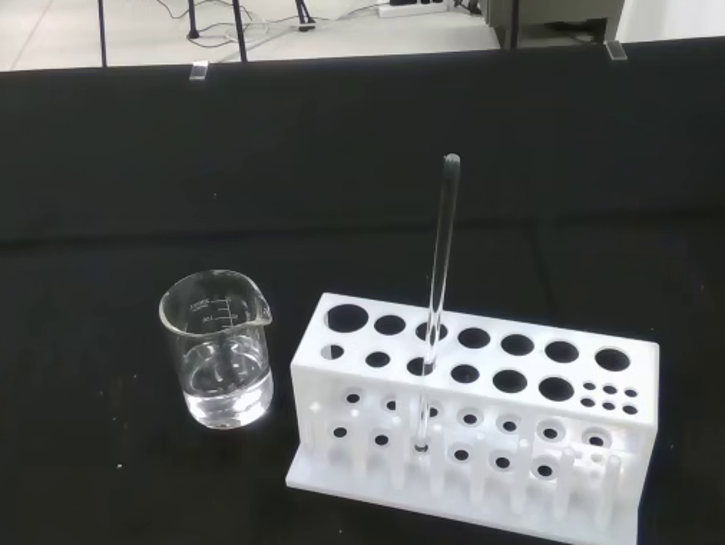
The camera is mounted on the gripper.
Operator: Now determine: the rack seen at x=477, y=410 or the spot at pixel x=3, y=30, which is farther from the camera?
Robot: The spot at pixel x=3, y=30 is more distant.
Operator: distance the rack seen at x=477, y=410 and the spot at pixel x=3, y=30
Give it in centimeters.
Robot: I get 265.8 cm.
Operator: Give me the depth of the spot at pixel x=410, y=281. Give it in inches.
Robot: That's 29.5 in.
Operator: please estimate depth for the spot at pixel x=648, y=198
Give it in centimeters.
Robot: It's about 82.3 cm away.
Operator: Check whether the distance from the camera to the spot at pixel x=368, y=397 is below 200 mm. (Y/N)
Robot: N
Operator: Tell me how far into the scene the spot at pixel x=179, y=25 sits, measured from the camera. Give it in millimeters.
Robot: 2791 mm.
